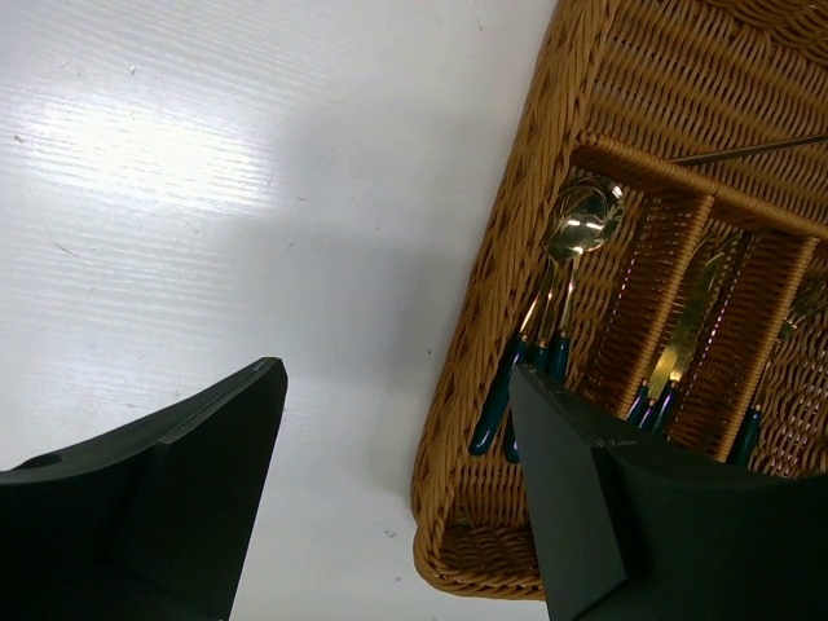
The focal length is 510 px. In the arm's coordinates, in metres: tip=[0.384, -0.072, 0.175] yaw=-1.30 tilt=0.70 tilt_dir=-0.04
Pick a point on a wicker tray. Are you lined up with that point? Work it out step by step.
Wicker tray: pixel (642, 83)
Going straight down, the gripper lands at: (337, 286)
Gap right in the image: about 0.186 m
Gap up in the image: about 0.121 m
Image right, in the arm's axes = (cos(yaw), sin(yaw)) = (cos(-1.30), sin(-1.30)) = (0.267, -0.964)
Image up, in the arm's axes = (-sin(yaw), cos(yaw)) = (0.964, 0.267)
Move = gap right * image right + gap up * image up = 0.186 * (0.267, -0.964) + 0.121 * (0.964, 0.267) = (0.166, -0.147) m
Goal = tip + move = (0.384, -0.072) + (0.166, -0.147) = (0.550, -0.219) m
Length of the move = sqrt(0.166^2 + (-0.147)^2) = 0.222 m
Lined up (within 0.02 m)? 0.222 >= 0.02, so no
